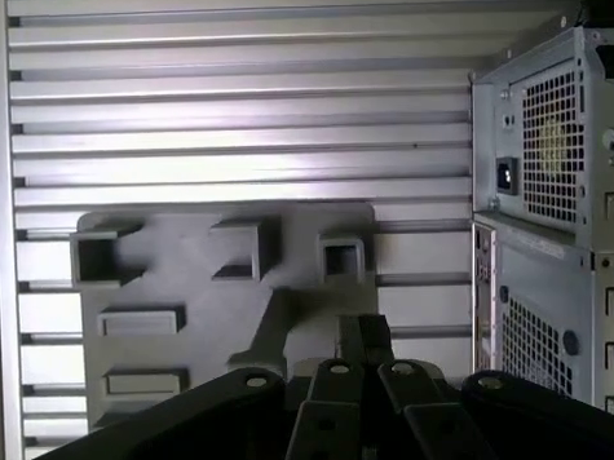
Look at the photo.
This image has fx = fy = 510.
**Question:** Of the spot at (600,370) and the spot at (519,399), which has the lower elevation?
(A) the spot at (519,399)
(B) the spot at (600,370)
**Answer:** B

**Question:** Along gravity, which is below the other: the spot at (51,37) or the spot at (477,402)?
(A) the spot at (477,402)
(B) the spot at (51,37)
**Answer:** B

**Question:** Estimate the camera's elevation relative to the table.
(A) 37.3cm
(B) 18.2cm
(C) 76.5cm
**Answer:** A

